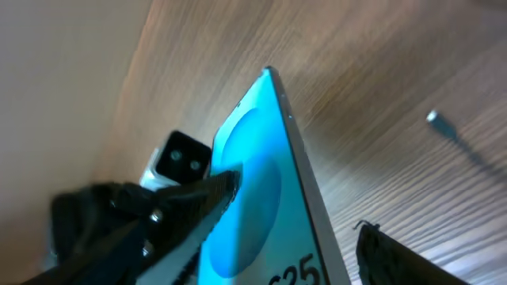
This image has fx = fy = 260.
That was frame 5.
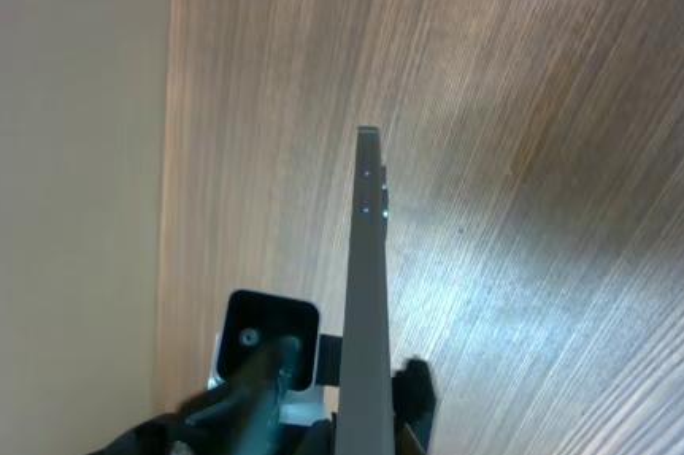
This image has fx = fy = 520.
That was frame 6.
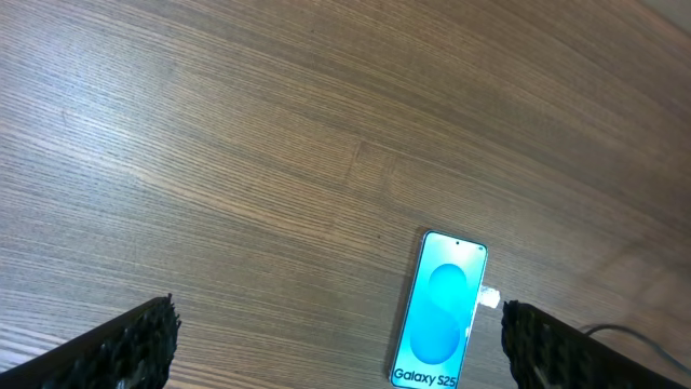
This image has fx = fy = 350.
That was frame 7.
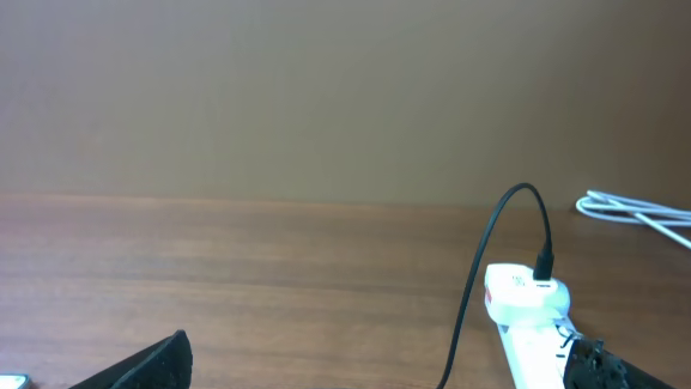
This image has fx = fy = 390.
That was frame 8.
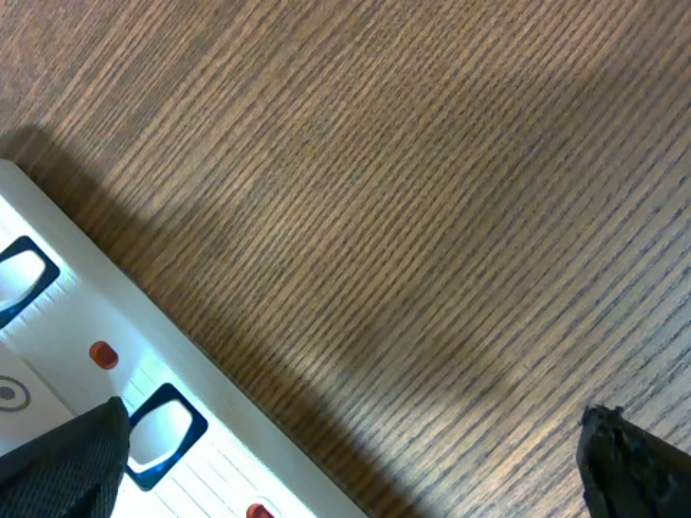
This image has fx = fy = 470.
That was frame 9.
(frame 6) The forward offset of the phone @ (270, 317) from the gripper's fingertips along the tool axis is 4.9 inches.
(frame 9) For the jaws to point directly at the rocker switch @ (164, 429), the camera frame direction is down.
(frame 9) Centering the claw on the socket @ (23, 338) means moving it 3.1 inches left and 0.3 inches up.
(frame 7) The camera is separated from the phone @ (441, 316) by 12.9 inches.
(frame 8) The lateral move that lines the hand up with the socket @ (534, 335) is 5.2 inches right.
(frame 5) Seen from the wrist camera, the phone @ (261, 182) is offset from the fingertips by 0.2 inches right.
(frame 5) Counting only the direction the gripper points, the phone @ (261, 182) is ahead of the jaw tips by 0.8 inches.
